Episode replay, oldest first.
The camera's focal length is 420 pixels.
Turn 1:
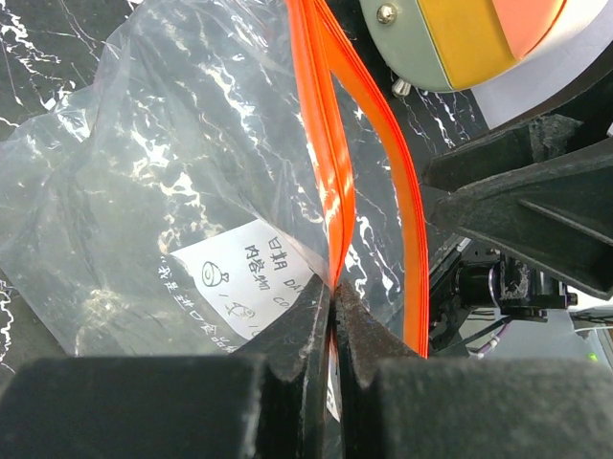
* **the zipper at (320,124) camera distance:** 126 mm
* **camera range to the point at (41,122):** 323 mm
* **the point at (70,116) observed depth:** 335 mm
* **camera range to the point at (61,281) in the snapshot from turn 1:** 320 mm
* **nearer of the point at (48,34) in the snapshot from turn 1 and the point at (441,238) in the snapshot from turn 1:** The point at (48,34) in the snapshot from turn 1
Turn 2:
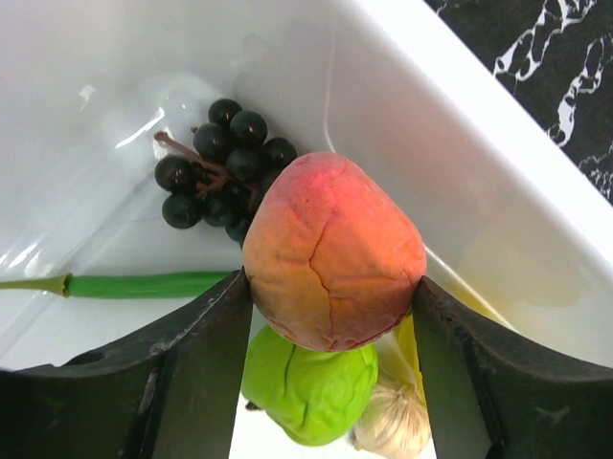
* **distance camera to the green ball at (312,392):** 180 mm
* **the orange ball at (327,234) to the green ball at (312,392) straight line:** 94 mm
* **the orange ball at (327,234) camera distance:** 117 mm
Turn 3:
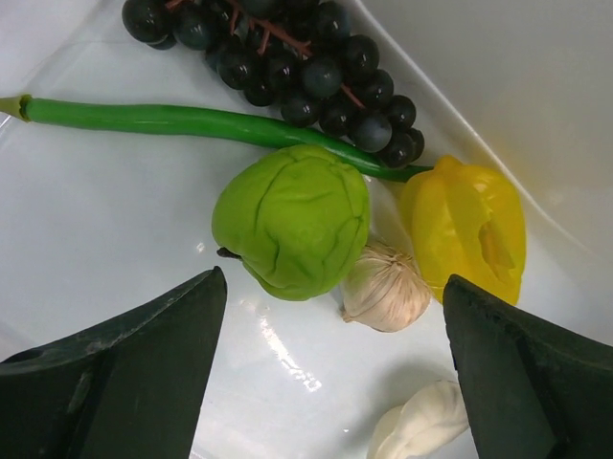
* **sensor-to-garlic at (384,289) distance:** 192 mm
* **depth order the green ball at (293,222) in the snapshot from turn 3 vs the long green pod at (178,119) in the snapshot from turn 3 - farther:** The long green pod
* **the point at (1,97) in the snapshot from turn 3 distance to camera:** 196 mm
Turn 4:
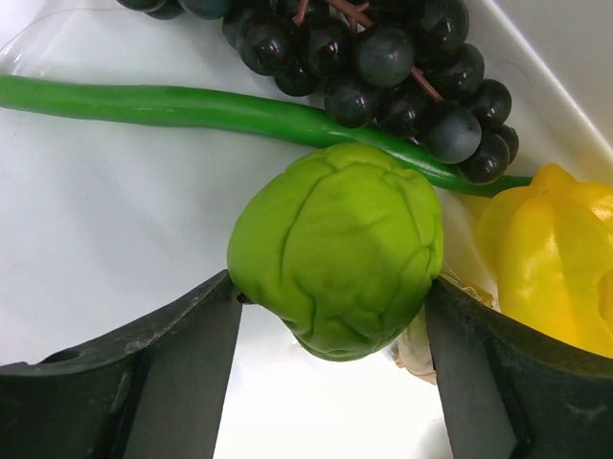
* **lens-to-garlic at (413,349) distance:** 150 mm
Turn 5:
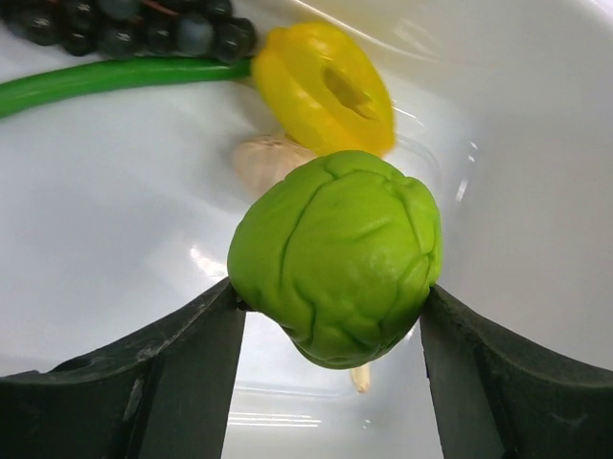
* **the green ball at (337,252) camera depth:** 109 mm
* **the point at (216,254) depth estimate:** 263 mm
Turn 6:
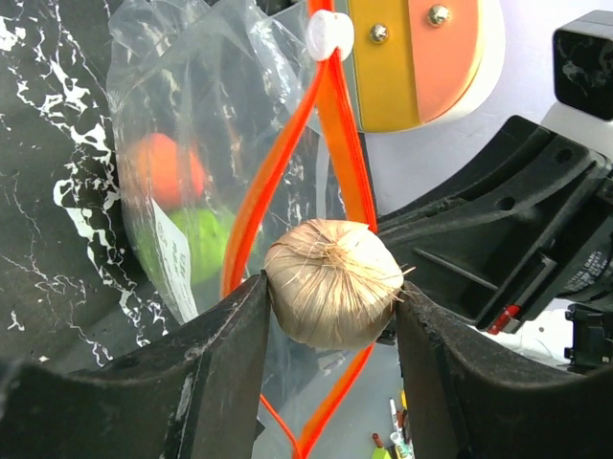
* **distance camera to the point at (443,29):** 437 mm
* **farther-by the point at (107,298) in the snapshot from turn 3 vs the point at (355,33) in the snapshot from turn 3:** 42 mm
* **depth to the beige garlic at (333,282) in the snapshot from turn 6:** 129 mm
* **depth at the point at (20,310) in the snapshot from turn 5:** 241 mm
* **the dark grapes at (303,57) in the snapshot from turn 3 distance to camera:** 183 mm
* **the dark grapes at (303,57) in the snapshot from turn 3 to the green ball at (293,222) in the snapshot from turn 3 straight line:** 77 mm
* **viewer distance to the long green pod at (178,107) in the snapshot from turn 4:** 147 mm
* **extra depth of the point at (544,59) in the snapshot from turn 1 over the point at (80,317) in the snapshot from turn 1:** 262 mm
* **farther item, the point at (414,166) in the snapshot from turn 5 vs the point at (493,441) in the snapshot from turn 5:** The point at (414,166) in the snapshot from turn 5
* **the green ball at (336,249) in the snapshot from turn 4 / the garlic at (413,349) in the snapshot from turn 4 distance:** 62 mm
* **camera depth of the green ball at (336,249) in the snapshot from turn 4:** 113 mm
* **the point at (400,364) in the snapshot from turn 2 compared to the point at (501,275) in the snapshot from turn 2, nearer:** The point at (501,275) in the snapshot from turn 2
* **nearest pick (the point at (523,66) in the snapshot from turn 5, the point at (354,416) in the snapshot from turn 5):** The point at (523,66) in the snapshot from turn 5
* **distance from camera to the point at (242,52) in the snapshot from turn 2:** 168 mm
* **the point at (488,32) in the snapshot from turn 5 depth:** 176 mm
